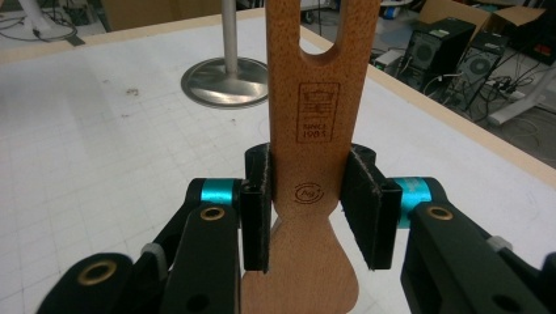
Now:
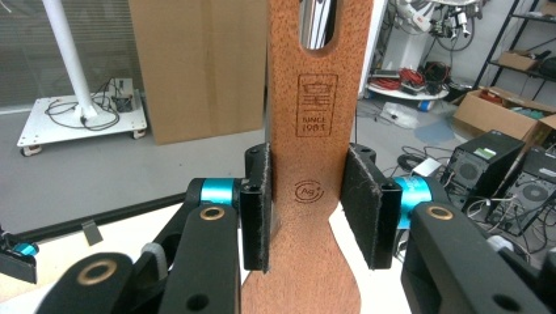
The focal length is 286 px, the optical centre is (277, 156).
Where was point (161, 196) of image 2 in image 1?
hidden
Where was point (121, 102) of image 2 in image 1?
[75, 13]
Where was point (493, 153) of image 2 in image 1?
[447, 33]
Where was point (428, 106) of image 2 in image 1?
[393, 13]
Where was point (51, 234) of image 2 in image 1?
hidden
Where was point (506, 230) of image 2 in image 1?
[455, 107]
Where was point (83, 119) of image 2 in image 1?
[36, 32]
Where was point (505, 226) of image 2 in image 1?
[455, 103]
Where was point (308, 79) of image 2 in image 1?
moved
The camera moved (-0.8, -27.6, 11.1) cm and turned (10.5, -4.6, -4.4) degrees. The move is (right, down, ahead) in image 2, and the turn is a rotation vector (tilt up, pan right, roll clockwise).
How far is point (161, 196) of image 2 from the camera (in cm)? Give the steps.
In image 1: hidden, so can't triangulate
Depth by eye ≈ 143.0 cm
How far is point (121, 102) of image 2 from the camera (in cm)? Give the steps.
In image 1: (75, 13)
Lens distortion: small
Corrected for the turn = (75, 13) rotated by (-10.5, 4.6, 4.4) degrees = (128, 66)
Shift in y = 66 - 102 = -36 px
Pixels from centre = 66 - 156 = -90 px
Depth = (focal length · move down - pixels from centre · move ahead) / shift = (286 · (-27.6) - (-90) · 11.1) / (-36) = (-7893.6 - (-999)) / (-36) = -6894.6 / (-36) = 191.5 cm
